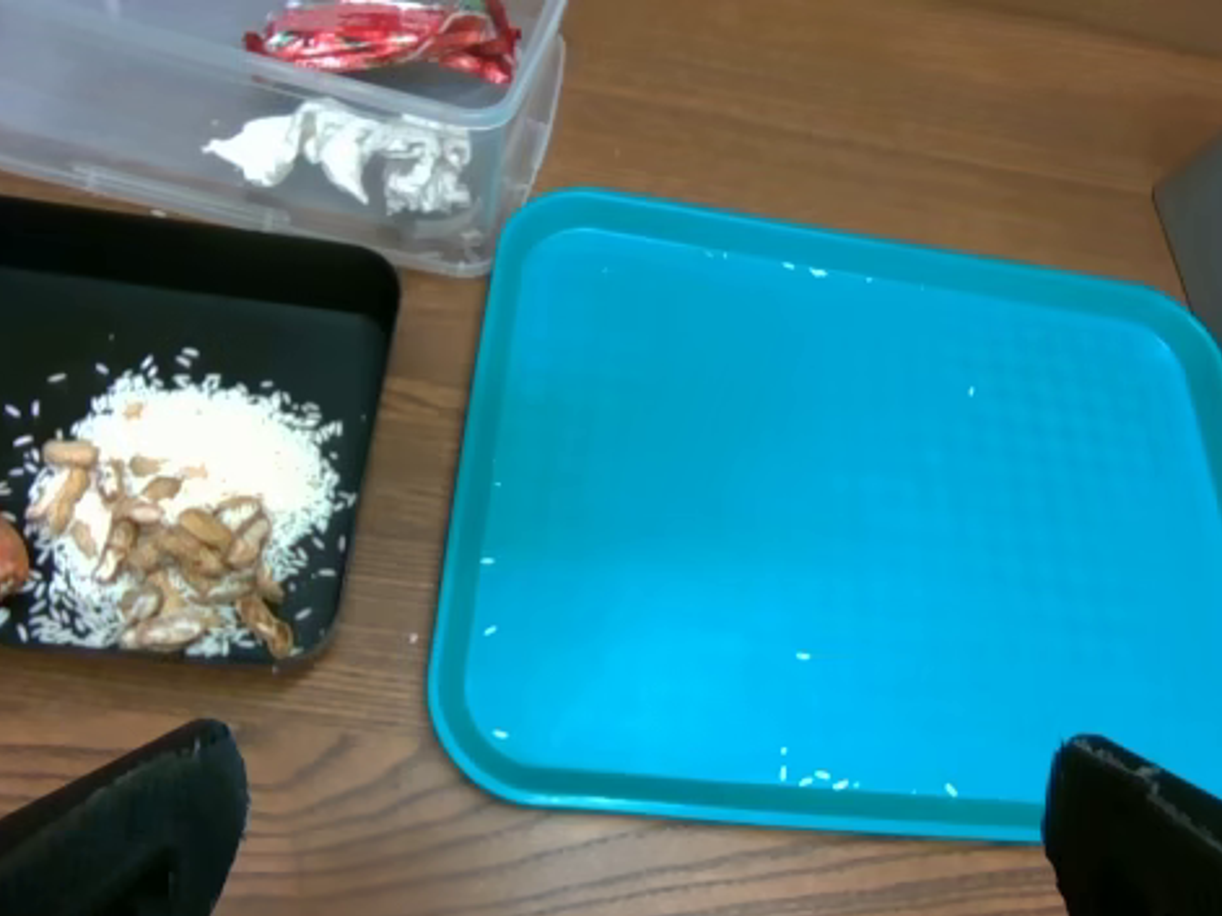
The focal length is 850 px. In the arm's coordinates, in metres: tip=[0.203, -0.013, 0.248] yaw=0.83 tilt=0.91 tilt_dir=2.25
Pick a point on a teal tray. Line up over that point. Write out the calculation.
Teal tray: pixel (862, 548)
Going straight down, the gripper lands at: (511, 836)
Offset right in the picture ~ 0.154 m
Offset up in the picture ~ 0.128 m
Picture right, in the arm's axes = (cos(yaw), sin(yaw)) = (cos(0.83), sin(0.83)) = (0.675, 0.738)
Picture up, in the arm's axes = (-sin(yaw), cos(yaw)) = (-0.738, 0.675)
Move = offset right * picture right + offset up * picture up = 0.154 * (0.675, 0.738) + 0.128 * (-0.738, 0.675) = (0.009, 0.200) m
Goal = tip + move = (0.203, -0.013) + (0.009, 0.200) = (0.212, 0.187) m
Distance to move = sqrt(0.009**2 + 0.200**2) = 0.200 m
Lined up already (within 0.02 m)? 0.200 >= 0.02, so no
